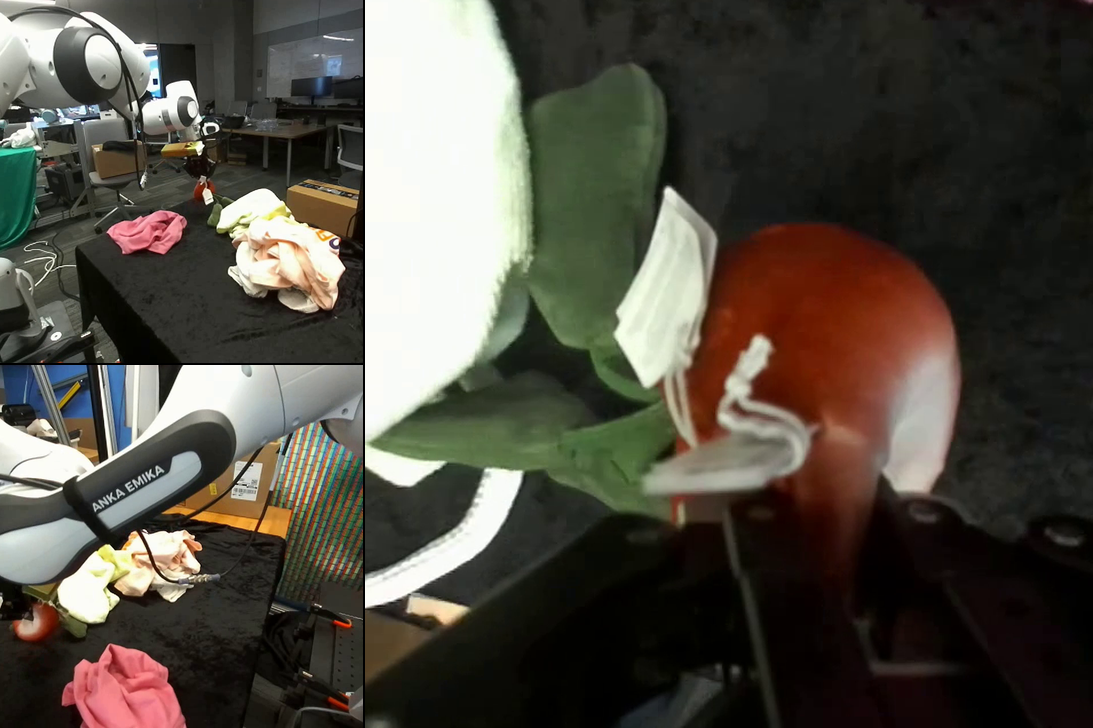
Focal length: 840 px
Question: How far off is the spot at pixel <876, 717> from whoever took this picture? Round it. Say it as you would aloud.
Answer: eight centimetres

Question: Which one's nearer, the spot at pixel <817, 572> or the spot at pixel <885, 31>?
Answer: the spot at pixel <817, 572>

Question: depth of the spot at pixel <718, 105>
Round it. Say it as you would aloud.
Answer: twenty-five centimetres

